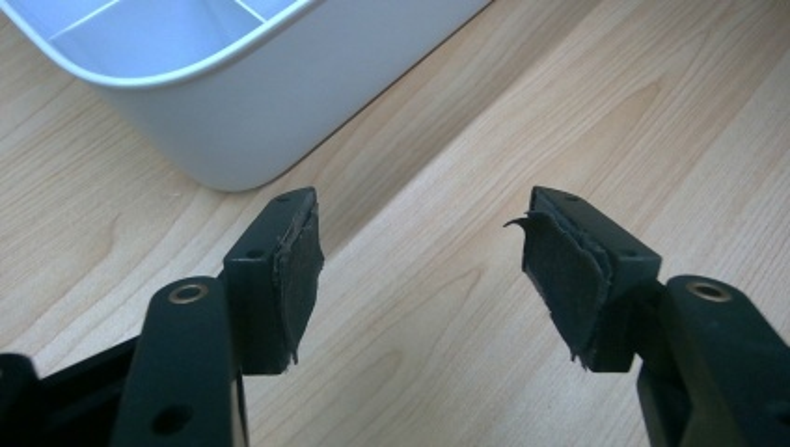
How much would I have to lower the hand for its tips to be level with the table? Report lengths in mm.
68 millimetres
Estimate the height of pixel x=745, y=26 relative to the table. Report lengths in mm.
0 millimetres
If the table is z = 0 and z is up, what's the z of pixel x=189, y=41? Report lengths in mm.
32 millimetres
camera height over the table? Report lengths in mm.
166 millimetres
